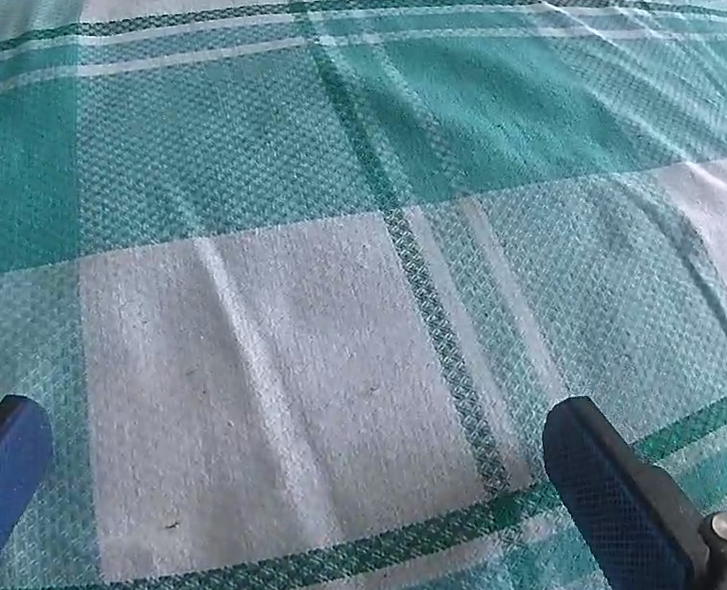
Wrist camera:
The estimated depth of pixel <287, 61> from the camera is 0.174 m.
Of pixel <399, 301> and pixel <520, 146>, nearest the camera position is pixel <399, 301>.
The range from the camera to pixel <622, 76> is 0.197 m.
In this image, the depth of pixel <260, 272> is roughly 0.133 m.
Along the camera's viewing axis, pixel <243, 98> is 0.163 m out.
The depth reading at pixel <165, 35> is 0.174 m.
